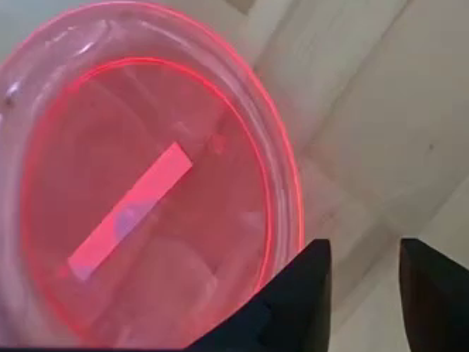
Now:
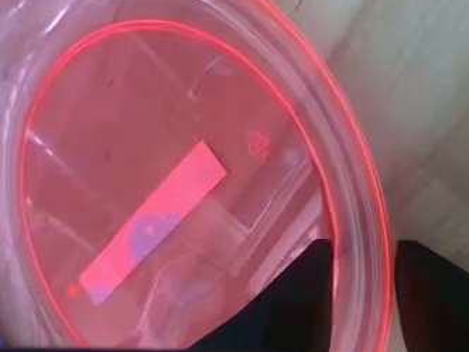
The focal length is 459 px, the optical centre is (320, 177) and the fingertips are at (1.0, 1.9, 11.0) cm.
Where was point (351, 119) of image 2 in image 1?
[277, 119]
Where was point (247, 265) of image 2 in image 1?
[204, 236]
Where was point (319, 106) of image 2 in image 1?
[257, 112]
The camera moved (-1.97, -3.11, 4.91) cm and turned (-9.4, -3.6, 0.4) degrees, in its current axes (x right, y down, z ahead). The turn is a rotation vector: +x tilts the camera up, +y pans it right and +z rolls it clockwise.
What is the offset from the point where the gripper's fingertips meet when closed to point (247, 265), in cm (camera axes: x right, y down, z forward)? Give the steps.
Same point in image 1: (204, 236)
Lens distortion: small
Without the rotation = (204, 236) rotated by (9.4, 3.6, -0.4) degrees = (235, 161)
Disparity in y = 161 - 265 = -104 px
Pixels from centre = 161 - 177 = -16 px
Depth = (focal length * move down - pixels from centre * move ahead) / disparity = (459 * (-3.11) - (-16) * 4.91) / (-104) = (-1427.49 - (-78.56)) / (-104) = -1348.93 / (-104) = 13.0 cm
Right of the camera = (x - centre x) * depth / focal length = (247 - 320) * 13.0 / 459 = -2.1 cm
Down from the camera = (y - centre y) * depth / focal length = (265 - 177) * 13.0 / 459 = 2.5 cm
Offset = (right, down, depth) - fingertips = (-2.1, 2.5, 13.0) - (1.0, 1.9, 11.0) = (-3.1, 0.6, 2.0) cm
Between the fingers? no
